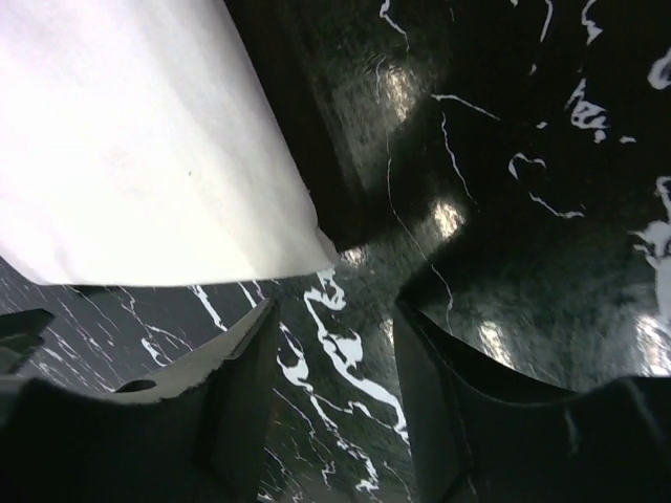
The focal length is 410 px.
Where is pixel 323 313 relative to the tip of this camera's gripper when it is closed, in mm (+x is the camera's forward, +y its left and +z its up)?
(26, 5, -5)

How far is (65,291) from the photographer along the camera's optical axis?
11.86 inches

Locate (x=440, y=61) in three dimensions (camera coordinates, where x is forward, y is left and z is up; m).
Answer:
(0.097, -0.024, 0.046)

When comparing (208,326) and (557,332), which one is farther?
(208,326)

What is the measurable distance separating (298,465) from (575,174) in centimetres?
27.2

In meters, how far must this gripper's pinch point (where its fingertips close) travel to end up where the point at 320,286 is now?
0.02

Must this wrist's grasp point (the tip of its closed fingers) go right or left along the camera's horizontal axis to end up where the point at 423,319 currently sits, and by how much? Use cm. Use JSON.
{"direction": "right", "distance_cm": 2.6}

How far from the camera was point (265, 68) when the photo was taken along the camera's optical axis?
0.12 m

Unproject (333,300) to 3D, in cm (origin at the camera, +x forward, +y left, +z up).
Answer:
(16.6, 0.2, -1.8)

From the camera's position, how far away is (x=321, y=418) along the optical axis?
23.3 centimetres

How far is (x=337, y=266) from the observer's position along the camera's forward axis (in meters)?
0.15

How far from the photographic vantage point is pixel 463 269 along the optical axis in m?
0.13

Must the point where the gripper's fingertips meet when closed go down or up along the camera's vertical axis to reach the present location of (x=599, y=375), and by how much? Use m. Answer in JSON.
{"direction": "down", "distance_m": 0.019}

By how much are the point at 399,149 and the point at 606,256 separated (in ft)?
0.20

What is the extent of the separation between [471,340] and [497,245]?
1.65 inches

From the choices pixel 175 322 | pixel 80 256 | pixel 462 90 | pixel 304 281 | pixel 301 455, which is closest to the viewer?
pixel 462 90

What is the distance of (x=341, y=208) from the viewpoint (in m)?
0.14

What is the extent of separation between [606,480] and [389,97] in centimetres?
9.5

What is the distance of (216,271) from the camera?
6.28 inches

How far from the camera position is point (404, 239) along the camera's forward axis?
0.435ft

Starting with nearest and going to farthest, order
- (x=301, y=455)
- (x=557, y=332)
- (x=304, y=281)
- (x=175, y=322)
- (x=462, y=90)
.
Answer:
(x=462, y=90) → (x=557, y=332) → (x=304, y=281) → (x=175, y=322) → (x=301, y=455)

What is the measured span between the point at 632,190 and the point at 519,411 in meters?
0.07

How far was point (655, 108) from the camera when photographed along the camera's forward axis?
8.4 centimetres

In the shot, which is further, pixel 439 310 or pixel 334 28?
pixel 439 310

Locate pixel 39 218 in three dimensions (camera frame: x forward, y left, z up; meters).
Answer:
(0.202, 0.149, 0.019)

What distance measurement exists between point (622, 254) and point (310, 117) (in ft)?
0.30
